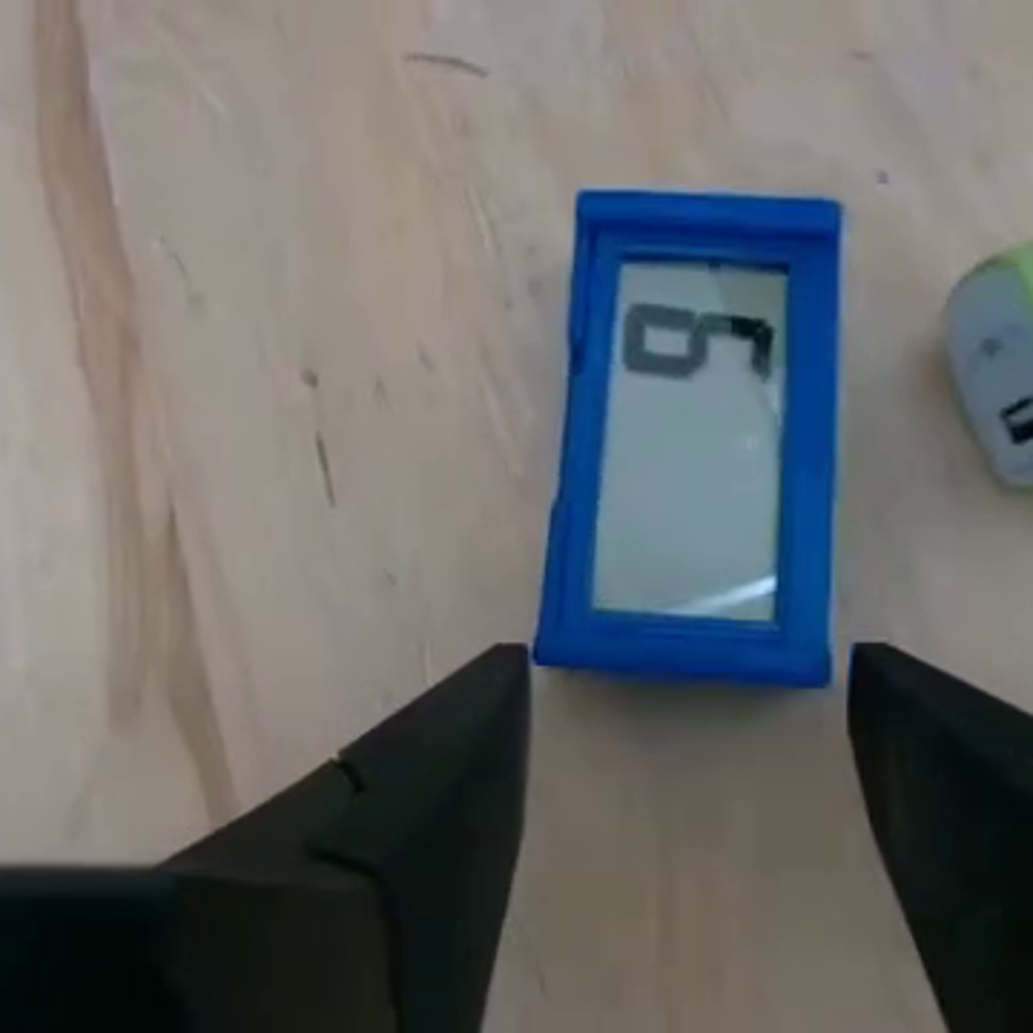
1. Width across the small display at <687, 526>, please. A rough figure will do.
To grasp the small display at <687, 526>, the gripper must open about 2 cm.
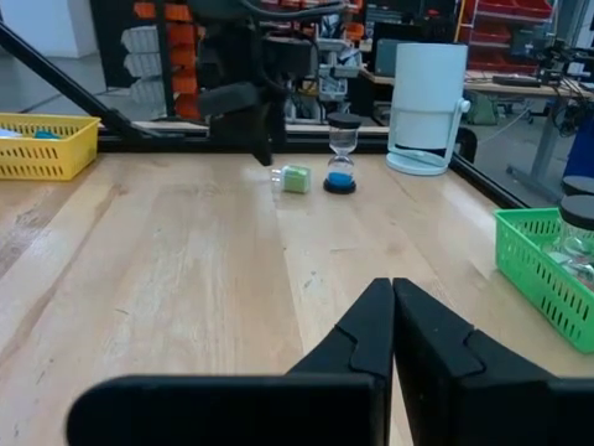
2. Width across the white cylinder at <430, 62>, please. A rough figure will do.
To grasp the white cylinder at <430, 62>, the gripper must open about 10 cm.
